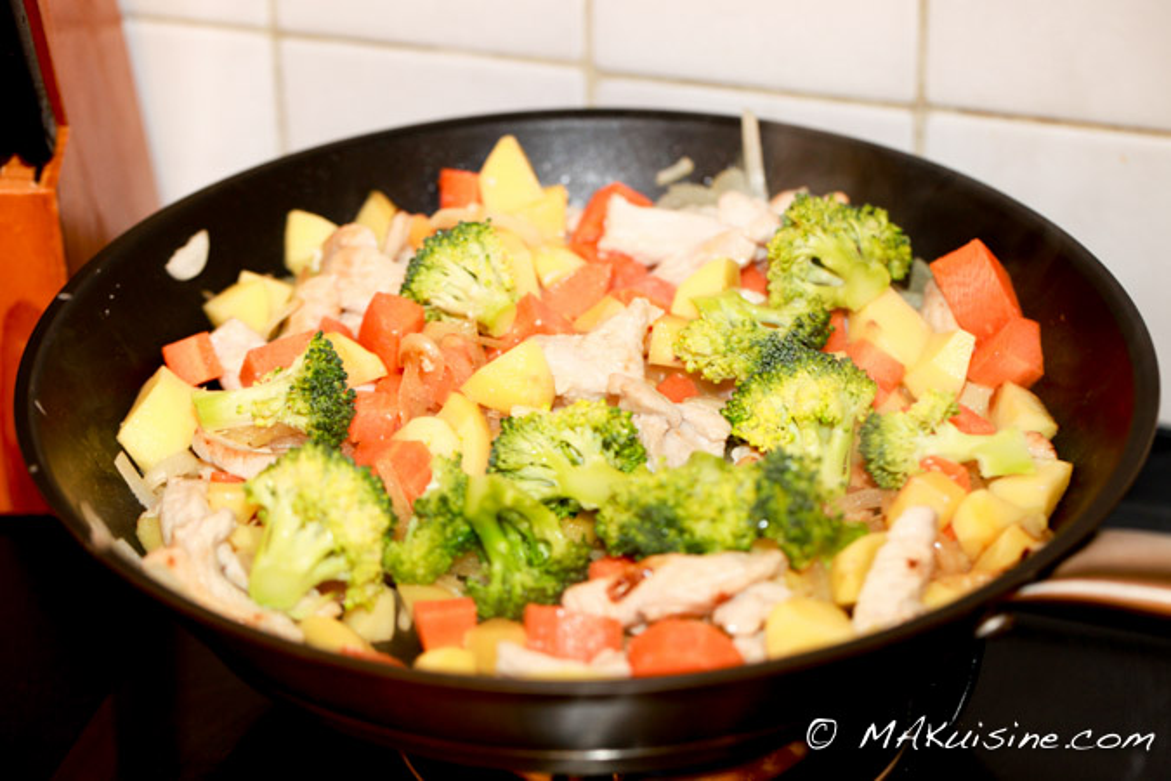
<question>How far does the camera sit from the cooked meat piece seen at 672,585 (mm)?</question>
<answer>387 mm</answer>
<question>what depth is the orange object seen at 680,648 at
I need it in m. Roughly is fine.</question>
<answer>0.38 m</answer>
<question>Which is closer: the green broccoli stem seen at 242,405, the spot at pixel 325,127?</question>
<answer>the green broccoli stem seen at 242,405</answer>
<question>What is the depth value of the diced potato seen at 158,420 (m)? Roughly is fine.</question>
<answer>0.46 m</answer>
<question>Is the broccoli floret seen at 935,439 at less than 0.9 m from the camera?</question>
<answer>yep</answer>
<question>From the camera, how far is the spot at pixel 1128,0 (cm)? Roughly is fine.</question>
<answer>48 cm</answer>
